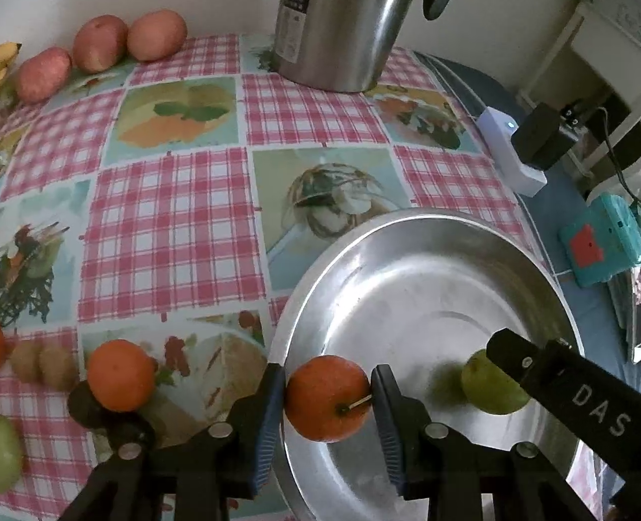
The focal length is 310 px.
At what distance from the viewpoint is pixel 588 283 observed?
235 mm

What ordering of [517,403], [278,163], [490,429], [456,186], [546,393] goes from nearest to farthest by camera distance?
[546,393] → [517,403] → [490,429] → [278,163] → [456,186]

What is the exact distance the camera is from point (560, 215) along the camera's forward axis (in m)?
0.288

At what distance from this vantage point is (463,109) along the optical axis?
0.327 meters

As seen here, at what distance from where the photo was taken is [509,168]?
0.272 meters

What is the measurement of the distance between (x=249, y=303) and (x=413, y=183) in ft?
0.531

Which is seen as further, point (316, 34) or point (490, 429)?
point (316, 34)

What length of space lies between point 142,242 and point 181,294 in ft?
0.153

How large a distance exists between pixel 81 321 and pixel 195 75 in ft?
0.843

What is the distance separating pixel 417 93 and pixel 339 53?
0.120 metres

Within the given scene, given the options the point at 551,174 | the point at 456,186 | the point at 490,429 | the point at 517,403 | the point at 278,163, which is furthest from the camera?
the point at 551,174

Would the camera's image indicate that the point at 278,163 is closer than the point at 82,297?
No

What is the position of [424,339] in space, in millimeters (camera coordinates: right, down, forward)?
(66, 49, 182)

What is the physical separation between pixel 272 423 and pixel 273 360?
0.045m

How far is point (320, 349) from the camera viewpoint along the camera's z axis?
161mm

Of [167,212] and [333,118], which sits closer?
[167,212]

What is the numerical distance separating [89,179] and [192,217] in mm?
103

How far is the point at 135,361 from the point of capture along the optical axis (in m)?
0.120

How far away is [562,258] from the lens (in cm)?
25.3

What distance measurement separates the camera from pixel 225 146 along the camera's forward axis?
21.9 cm

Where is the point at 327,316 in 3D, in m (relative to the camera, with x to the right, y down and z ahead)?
(0.004, 0.030, 0.165)

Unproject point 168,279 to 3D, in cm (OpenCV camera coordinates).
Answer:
(-9.0, 0.9, 16.7)

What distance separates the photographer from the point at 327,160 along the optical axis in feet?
0.759
